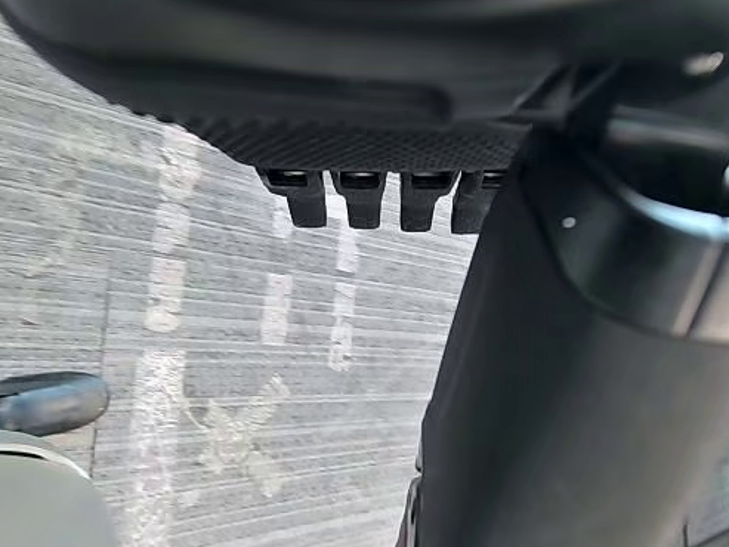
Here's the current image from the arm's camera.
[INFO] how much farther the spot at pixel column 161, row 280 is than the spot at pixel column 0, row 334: 10.0 cm.
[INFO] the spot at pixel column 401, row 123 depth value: 5.6 cm.
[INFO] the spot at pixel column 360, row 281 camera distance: 77.8 cm.
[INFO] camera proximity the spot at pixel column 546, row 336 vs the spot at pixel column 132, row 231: The spot at pixel column 546, row 336.
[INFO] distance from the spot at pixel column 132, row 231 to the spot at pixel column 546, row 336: 63.3 cm.
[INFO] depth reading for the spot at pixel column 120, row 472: 55.5 cm.
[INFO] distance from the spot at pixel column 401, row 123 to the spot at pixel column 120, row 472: 64.5 cm.
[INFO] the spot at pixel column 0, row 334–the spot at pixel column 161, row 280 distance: 17.7 cm.
